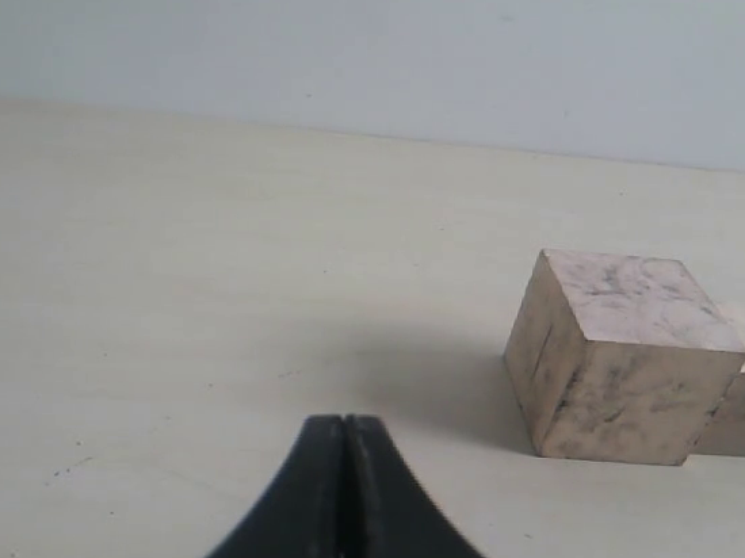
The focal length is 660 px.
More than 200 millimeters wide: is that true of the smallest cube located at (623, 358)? nope
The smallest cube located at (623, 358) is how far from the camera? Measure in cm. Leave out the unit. 30.0
